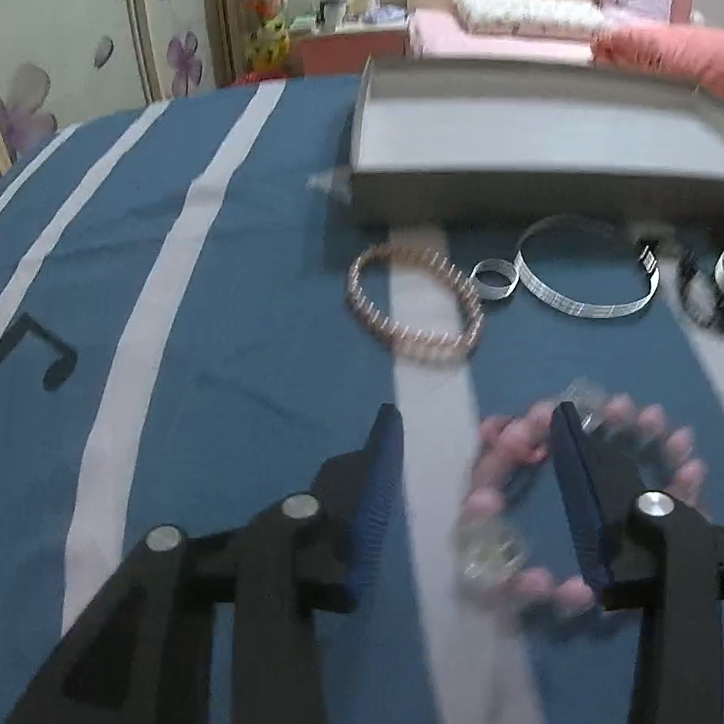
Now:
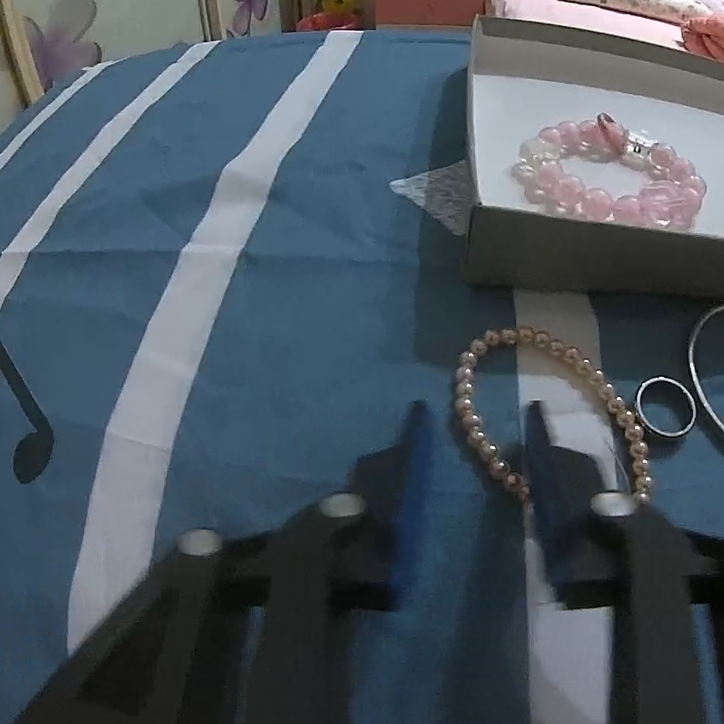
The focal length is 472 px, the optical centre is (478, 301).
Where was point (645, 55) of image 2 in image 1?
[507, 66]
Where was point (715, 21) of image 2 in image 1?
[620, 33]
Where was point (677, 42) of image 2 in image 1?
[586, 58]
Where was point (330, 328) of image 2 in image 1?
[268, 263]
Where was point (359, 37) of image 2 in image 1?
[285, 83]
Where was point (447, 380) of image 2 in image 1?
[341, 282]
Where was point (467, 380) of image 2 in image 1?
[354, 279]
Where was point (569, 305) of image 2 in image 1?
[427, 229]
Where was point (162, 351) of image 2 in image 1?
[156, 293]
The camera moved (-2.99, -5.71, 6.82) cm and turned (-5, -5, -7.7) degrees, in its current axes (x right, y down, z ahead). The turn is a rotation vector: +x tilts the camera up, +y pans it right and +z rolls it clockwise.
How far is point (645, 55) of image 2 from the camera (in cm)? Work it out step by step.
Match in image 1: (507, 66)
Lens distortion: too large to triangulate
Depth by eye ≈ 27.9 cm
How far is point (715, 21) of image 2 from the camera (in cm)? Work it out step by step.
Match in image 1: (620, 33)
Lens distortion: too large to triangulate
Depth by eye ≈ 110.3 cm
